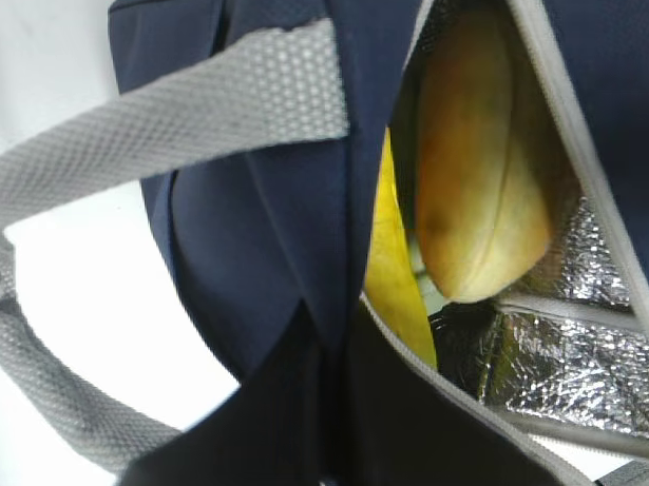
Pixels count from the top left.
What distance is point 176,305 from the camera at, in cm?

It's 29.1 centimeters away.

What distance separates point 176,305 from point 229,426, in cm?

About 23.3 centimeters, straight-line.

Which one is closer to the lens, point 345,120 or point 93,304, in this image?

Should be point 345,120.

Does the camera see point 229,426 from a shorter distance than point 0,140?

Yes.

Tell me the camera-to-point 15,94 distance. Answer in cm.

Looks like 25.6 centimeters.

